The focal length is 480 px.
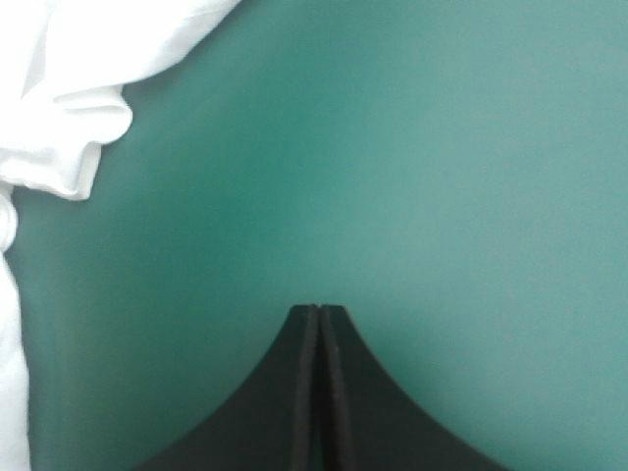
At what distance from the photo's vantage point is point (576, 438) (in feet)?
0.408

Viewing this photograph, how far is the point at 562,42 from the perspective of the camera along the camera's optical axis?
15.7 centimetres

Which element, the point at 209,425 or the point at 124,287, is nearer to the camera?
the point at 209,425

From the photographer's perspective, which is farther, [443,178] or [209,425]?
[443,178]

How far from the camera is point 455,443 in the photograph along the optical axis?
6.6cm

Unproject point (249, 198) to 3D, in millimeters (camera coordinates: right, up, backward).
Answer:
(-20, 5, -156)

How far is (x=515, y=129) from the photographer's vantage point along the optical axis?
0.150m

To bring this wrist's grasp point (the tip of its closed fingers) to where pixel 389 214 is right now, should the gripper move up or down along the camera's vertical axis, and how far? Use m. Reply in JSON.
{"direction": "up", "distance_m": 0.032}

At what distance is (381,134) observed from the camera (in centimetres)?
15.6

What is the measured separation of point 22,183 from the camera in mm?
167

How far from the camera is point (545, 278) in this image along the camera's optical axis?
0.137 metres

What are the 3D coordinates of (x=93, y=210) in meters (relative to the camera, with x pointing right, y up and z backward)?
(-0.073, 0.001, -0.163)

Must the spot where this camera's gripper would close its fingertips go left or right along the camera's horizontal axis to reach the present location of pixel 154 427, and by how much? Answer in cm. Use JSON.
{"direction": "left", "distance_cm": 4.7}

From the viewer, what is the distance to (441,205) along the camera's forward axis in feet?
0.481

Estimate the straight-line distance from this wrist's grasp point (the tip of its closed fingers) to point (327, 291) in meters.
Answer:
0.023

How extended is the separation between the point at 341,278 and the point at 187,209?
0.181ft

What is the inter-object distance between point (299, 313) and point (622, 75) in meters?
0.125

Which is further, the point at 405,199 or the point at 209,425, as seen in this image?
the point at 405,199

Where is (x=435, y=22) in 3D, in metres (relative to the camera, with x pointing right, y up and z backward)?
(0.041, 0.065, -0.166)

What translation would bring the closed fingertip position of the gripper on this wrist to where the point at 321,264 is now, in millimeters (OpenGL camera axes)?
(1, 16, -24)

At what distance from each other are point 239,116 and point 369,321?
0.264 feet

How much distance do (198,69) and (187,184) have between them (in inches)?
1.73

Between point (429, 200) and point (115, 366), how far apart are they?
10.7 cm

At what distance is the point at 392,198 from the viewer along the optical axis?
0.149m

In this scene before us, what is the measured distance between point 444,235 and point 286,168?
0.176ft
